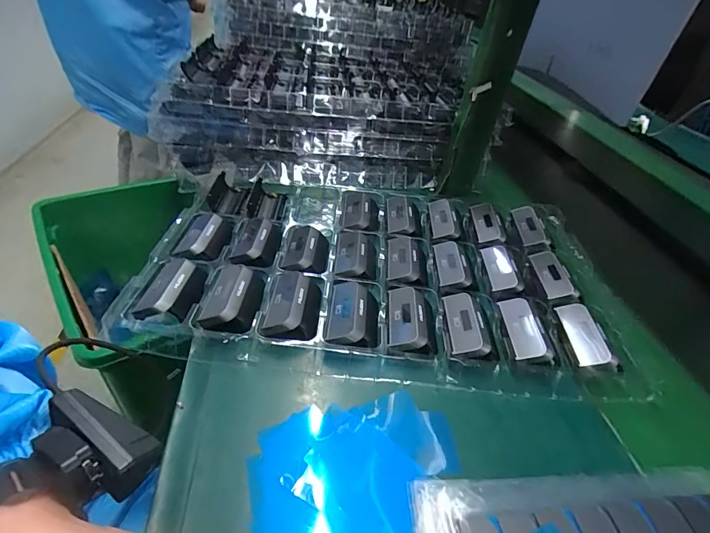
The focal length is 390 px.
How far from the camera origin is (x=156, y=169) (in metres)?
1.215

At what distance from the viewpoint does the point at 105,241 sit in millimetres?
919

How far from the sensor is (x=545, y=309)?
0.418 metres

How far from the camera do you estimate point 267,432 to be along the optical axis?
0.297 m

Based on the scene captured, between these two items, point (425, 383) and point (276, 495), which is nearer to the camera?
point (276, 495)

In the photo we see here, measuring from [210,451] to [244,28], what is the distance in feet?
2.567

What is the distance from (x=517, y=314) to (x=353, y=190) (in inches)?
11.20

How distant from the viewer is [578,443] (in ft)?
1.011

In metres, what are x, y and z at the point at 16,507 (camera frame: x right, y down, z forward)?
(-0.164, 0.117, 0.189)

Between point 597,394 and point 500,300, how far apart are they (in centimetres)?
12.1

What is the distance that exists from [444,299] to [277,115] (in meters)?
0.355

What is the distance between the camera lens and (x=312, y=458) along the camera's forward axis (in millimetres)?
285

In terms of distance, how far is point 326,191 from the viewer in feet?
1.907

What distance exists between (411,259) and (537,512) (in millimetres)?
260

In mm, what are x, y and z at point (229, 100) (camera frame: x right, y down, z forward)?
(-172, -227, 536)

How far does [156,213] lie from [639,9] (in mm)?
1078

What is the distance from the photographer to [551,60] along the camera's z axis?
930 mm

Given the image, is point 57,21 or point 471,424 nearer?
point 471,424

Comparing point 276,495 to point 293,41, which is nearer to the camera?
point 276,495

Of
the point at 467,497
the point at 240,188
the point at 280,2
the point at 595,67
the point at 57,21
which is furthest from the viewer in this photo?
the point at 57,21

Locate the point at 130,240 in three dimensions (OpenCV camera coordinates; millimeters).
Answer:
(-533, -62, 926)

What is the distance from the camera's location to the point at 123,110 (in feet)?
3.766

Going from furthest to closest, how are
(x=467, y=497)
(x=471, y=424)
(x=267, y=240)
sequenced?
1. (x=267, y=240)
2. (x=471, y=424)
3. (x=467, y=497)
